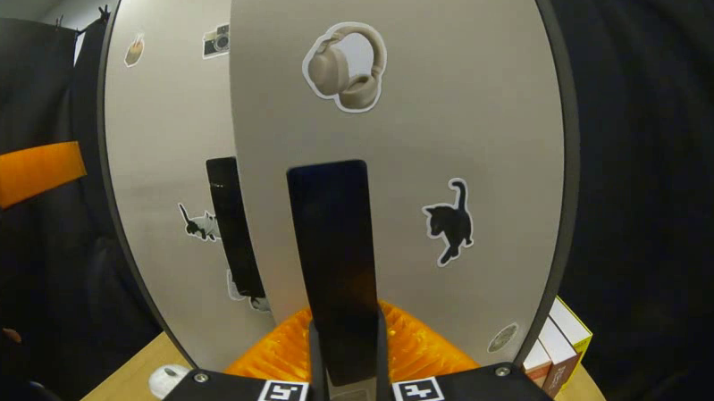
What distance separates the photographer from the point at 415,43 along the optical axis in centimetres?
11.6

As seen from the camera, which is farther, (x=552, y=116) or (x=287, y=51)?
(x=552, y=116)

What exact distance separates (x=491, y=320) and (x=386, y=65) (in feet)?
0.643

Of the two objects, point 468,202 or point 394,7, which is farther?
point 468,202

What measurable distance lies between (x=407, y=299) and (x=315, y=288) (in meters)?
0.057

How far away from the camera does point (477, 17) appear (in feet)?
0.379

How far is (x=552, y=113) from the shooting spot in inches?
5.38

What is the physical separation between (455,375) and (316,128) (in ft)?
0.390

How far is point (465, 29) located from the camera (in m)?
0.117

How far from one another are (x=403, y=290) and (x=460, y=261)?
3.7 cm

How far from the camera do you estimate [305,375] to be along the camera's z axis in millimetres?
84

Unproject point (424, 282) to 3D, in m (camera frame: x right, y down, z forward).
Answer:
(0.038, 0.053, 0.152)

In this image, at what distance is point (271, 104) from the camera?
10.7cm

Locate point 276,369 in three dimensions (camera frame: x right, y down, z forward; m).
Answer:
(-0.029, 0.073, 0.087)

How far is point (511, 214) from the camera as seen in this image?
0.151m

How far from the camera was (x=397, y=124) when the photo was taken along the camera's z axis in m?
0.125

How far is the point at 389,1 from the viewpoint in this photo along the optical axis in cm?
10.6

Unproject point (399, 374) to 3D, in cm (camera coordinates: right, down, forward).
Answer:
(1.6, 7.4, 8.7)

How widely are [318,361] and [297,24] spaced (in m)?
0.158

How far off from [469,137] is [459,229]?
55 millimetres

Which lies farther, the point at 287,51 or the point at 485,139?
the point at 485,139
